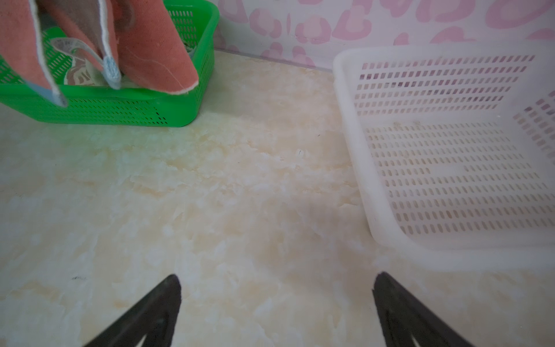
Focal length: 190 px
### From the camera's view, to reach the white perforated basket at (450,156), which way must the coral towel at (150,53) travel horizontally?
right

### which way from the green basket at (120,114) are the jaws in the image, right or left?
right

### Which way, up or down in the image, would the green basket at (120,114) have to slide to end up at the coral towel at (150,53)?
up

